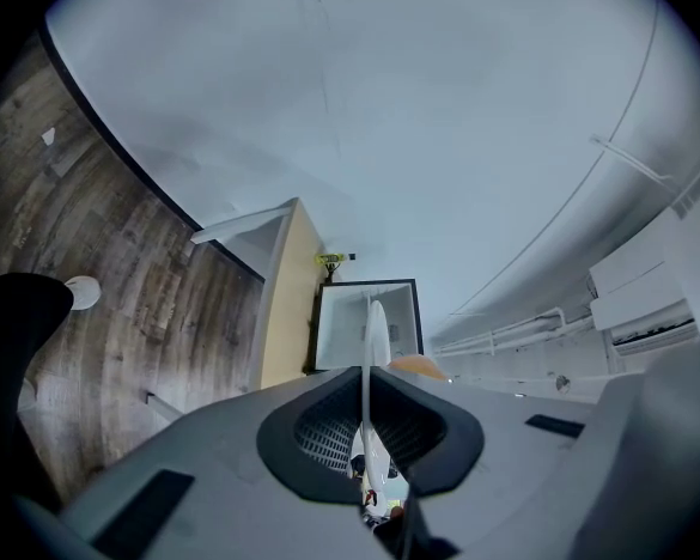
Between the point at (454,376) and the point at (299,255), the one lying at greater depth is the point at (454,376).
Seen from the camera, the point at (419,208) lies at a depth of 74 cm.
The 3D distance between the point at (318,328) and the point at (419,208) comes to 69 cm.
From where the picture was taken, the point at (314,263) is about 87 cm away.
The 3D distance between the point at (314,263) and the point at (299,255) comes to 15 cm.
